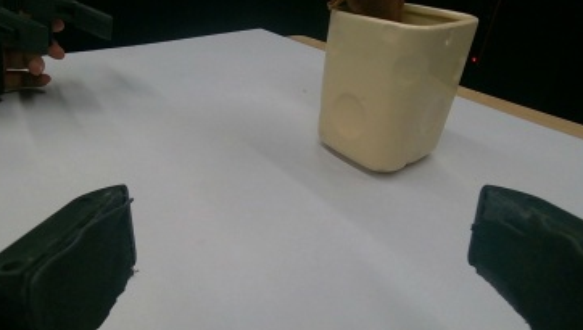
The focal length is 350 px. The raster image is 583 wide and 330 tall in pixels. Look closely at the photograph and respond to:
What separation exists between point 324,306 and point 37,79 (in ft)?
1.28

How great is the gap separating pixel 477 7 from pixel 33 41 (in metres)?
1.82

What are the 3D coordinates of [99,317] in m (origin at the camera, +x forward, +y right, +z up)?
(0.069, -0.040, -0.032)

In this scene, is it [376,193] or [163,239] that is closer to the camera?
[163,239]

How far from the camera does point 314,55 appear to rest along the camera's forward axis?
54.3 centimetres

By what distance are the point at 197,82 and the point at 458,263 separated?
33.9 centimetres

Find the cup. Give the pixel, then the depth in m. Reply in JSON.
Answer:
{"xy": [393, 86], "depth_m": 0.228}

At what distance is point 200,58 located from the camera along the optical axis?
19.57 inches

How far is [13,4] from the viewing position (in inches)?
12.79

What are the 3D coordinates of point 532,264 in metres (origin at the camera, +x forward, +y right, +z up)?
(0.073, 0.049, -0.020)

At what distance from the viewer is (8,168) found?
0.25 metres

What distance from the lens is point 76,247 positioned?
0.06 metres

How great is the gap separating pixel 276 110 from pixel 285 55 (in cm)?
20.1

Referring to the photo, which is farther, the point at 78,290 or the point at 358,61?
the point at 358,61

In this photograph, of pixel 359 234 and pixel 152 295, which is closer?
pixel 152 295

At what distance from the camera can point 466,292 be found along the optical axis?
18.5 centimetres

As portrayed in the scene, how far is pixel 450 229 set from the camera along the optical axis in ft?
0.74

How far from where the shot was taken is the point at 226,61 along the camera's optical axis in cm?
49.5
